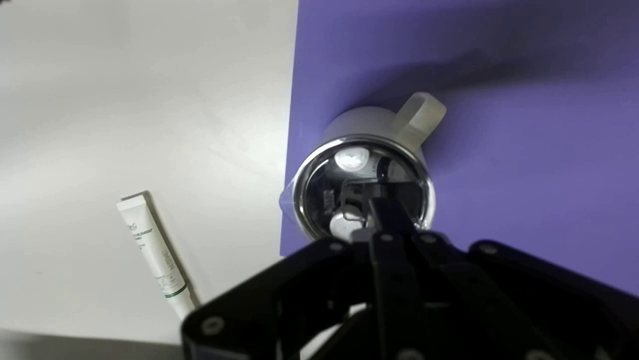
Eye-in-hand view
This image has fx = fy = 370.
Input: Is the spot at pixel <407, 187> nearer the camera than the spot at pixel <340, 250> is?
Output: No
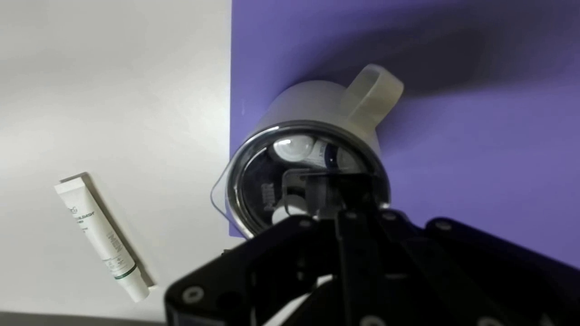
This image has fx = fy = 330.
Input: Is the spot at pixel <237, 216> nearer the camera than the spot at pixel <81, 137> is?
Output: Yes
